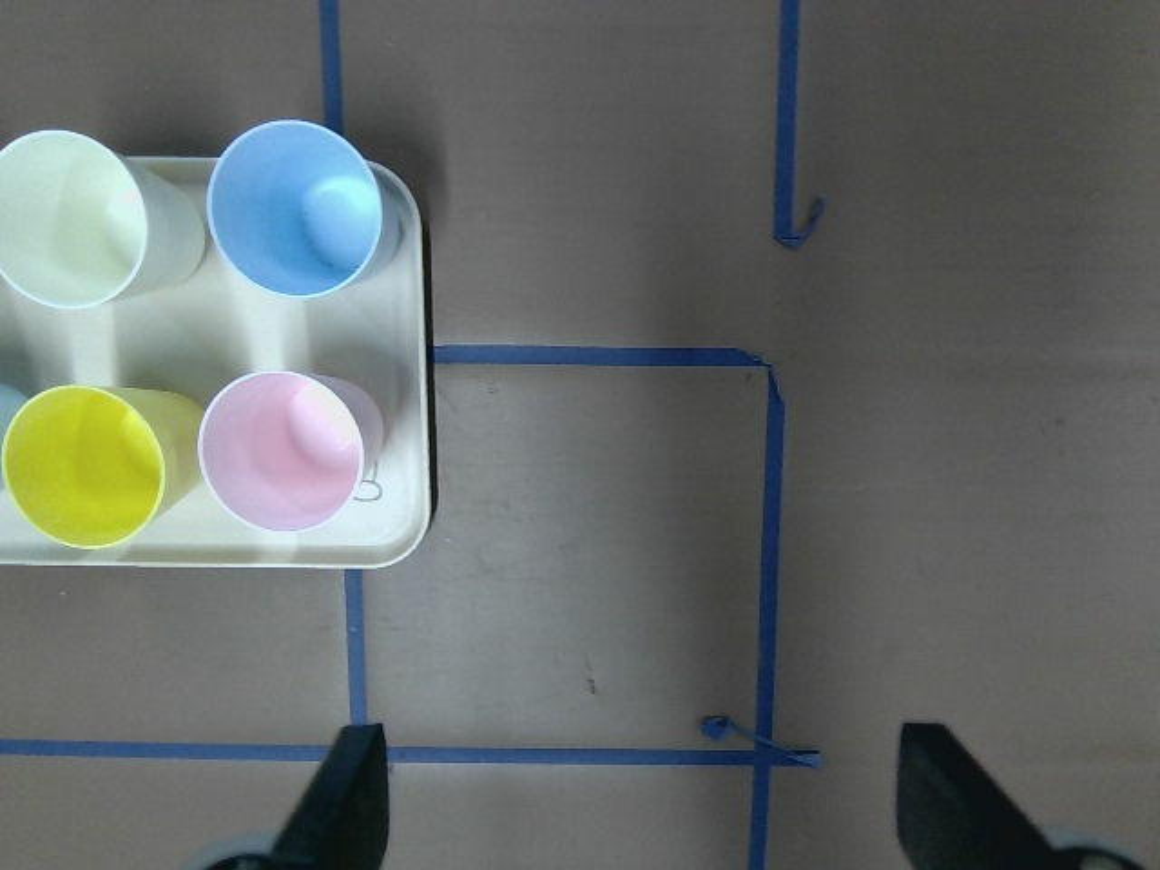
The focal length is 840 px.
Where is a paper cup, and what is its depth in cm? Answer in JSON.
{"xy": [98, 457], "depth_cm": 44.3}
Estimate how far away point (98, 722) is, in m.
0.501
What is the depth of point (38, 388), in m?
0.465
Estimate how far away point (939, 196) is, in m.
0.450
